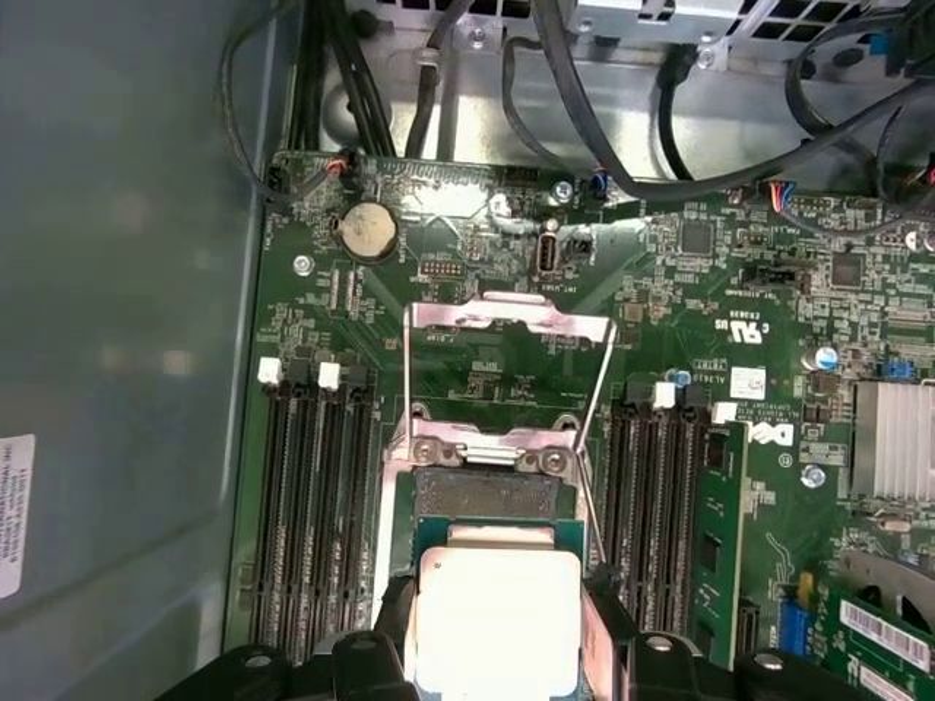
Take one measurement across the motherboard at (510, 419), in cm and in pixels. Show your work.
Actual size ≈ 23.5 cm
Opposite edges: (246, 402), (893, 445)
Size in the image = √((893 - 246)² + (445 - 402)²) = 648 px
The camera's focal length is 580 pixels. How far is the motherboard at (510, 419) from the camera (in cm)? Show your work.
Distance = focal length · actual size / size in the image = 580 · 23.5 / 648 = 21.0 cm
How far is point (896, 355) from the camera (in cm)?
21.6
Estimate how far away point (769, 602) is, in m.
0.21
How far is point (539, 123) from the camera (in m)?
0.23
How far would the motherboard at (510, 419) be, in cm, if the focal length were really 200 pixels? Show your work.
Distance = focal length · actual size / size in the image = 200 · 23.5 / 648 = 7.3 cm
